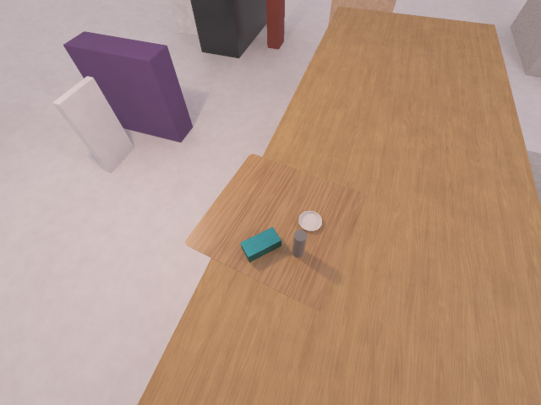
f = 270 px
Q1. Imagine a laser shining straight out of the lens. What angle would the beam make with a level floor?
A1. about 55°

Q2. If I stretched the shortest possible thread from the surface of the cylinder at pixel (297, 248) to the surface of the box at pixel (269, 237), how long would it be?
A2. about 1 in

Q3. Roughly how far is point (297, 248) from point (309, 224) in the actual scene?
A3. about 4 in

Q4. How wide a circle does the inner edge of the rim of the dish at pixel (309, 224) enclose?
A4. about 2 in

